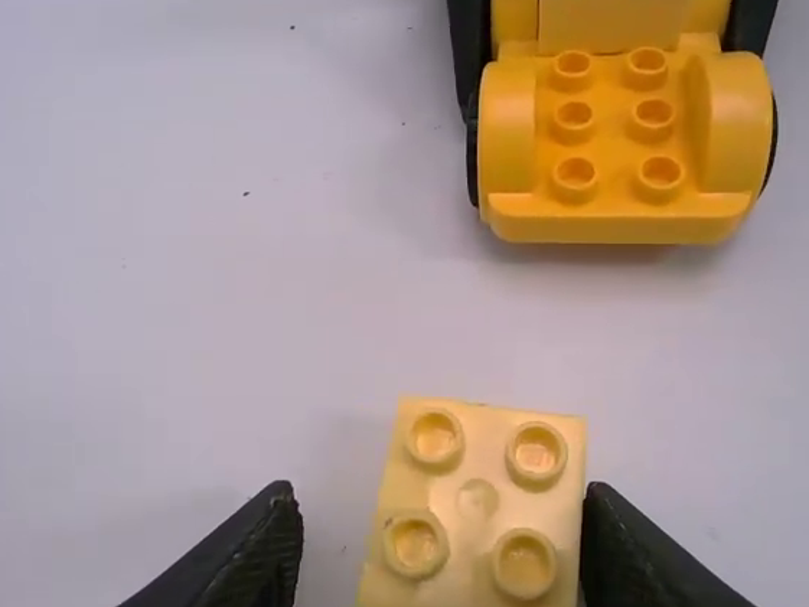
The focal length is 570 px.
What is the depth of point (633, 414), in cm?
11.2
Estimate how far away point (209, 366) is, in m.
0.128
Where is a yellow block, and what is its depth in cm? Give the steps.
Location: (602, 5)
Edges: (540, 6), (690, 6)
Apparent span = 690 - 540 = 150 px
Actual span ≈ 3.2 cm
Distance = focal length * actual span / apparent span = 570 * 3.2 / 150 = 12.2 cm
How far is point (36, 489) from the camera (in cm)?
11.9
